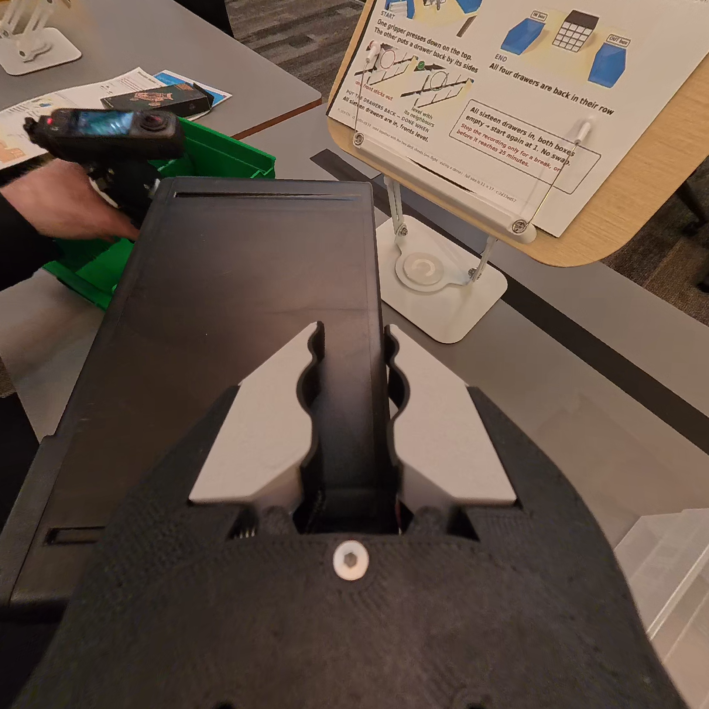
From the camera's viewpoint, the farther of point <138, 179> and point <356, 437> is point <138, 179>.
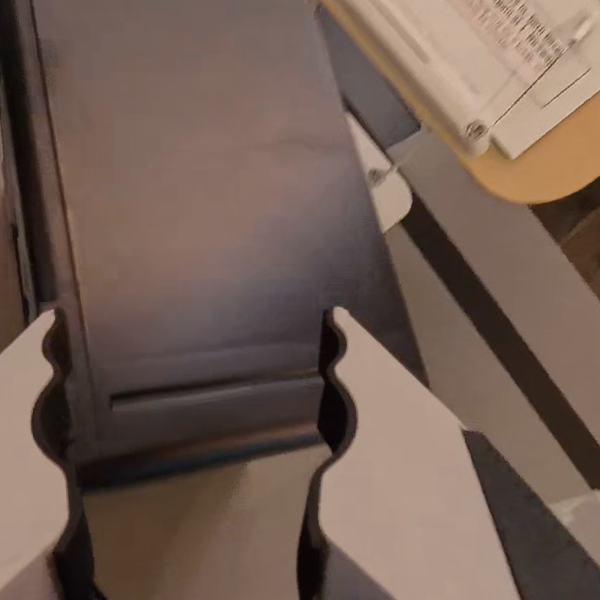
From the camera's viewpoint, the farther of point <460, 167> and point <185, 41> is point <460, 167>.
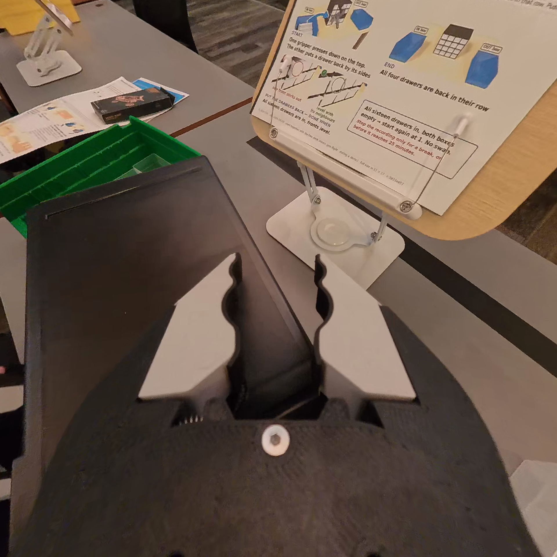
From the camera's viewpoint, the farther of point <439, 108> and point <168, 356> is point <439, 108>.
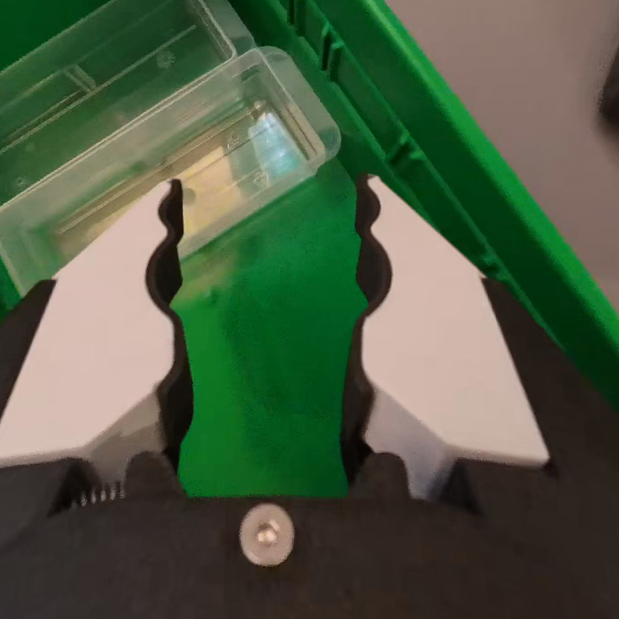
From the camera's viewpoint, the farther of point <595, 16> and point <0, 331> is point <595, 16>.
